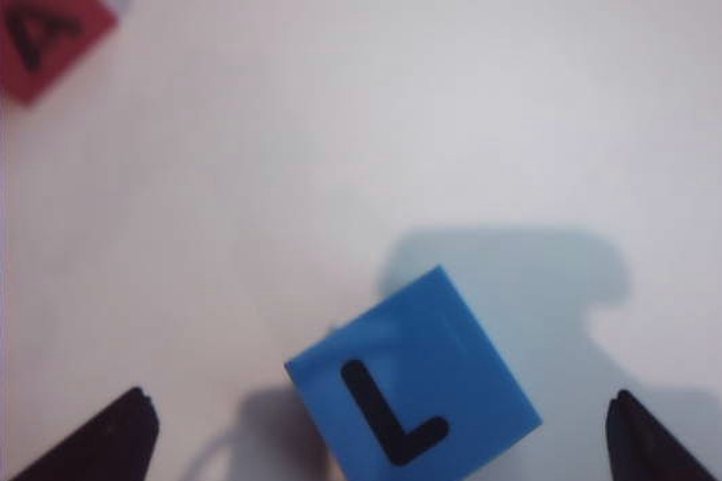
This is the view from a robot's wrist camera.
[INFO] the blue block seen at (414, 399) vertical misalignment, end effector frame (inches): 2.2 down
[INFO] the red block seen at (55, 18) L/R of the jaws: left
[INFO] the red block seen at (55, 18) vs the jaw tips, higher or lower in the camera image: higher
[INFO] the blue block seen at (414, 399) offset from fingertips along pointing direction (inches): 1.8
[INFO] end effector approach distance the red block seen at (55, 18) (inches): 6.3
